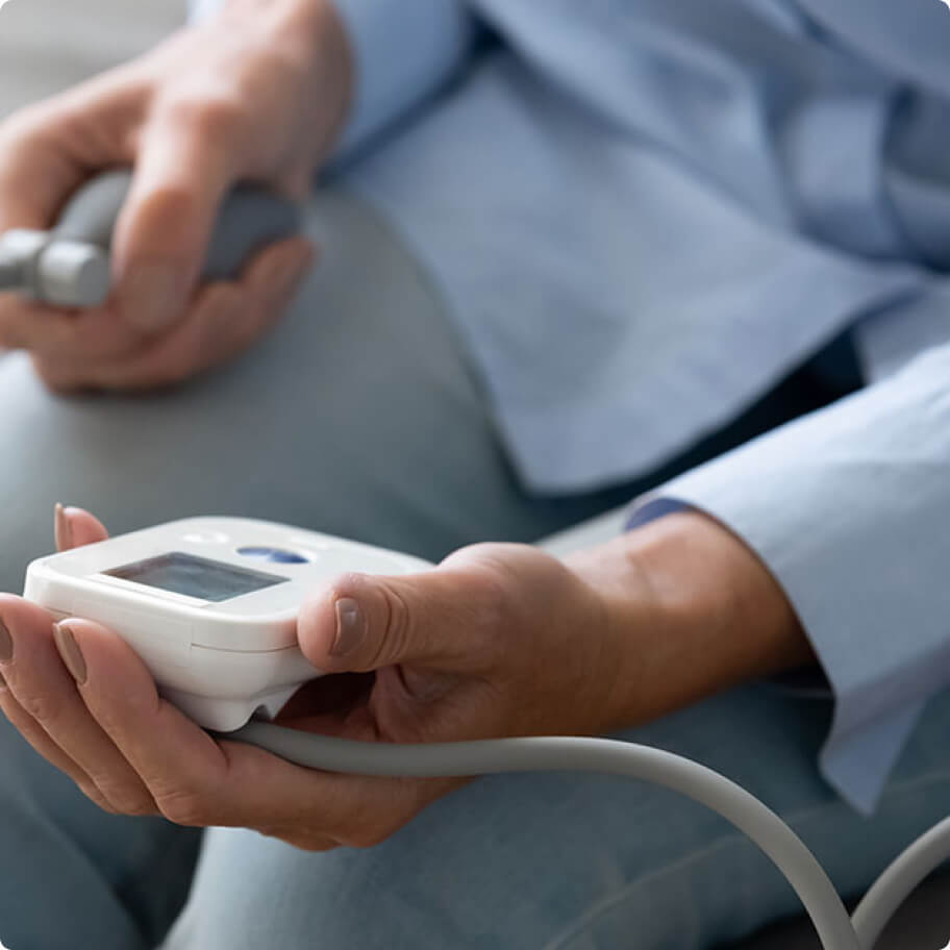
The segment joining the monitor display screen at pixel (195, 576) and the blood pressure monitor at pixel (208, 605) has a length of 3.2cm.
